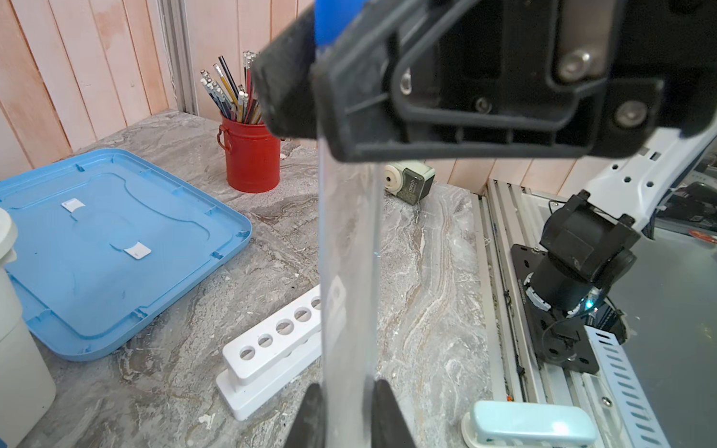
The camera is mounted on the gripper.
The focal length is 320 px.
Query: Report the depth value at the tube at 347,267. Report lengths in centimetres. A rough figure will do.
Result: 8
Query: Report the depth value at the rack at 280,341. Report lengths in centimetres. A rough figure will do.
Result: 30
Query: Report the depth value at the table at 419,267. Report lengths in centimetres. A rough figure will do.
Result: 48
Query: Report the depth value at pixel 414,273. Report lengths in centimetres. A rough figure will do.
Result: 47
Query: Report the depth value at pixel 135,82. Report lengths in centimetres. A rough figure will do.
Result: 63
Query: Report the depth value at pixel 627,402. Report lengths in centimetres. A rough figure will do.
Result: 38
